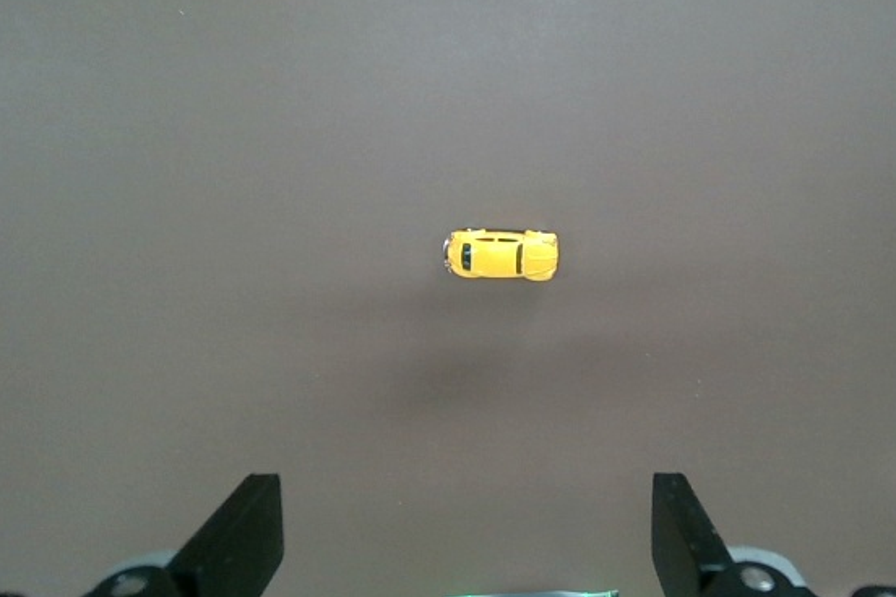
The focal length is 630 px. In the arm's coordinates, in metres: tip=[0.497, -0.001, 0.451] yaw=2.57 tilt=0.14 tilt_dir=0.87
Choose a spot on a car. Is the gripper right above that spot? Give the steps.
Car: at (504, 255)
Going straight down, the gripper lands at: (505, 205)
Gap right in the image ≈ -0.001 m
Gap up in the image ≈ -0.042 m
Image right, in the arm's axes = (cos(yaw), sin(yaw)) = (cos(2.57), sin(2.57)) = (-0.841, 0.541)
Image up, in the arm's axes = (-sin(yaw), cos(yaw)) = (-0.541, -0.841)
Move = gap right * image right + gap up * image up = -0.001 * (-0.841, 0.541) + (-0.042) * (-0.541, -0.841) = (0.024, 0.035) m
Target = tip + move = (0.497, -0.001) + (0.024, 0.035) = (0.521, 0.034) m
Distance to move = sqrt(0.024^2 + 0.035^2) = 0.042 m
Lined up (within 0.02 m)? 0.042 >= 0.02, so no
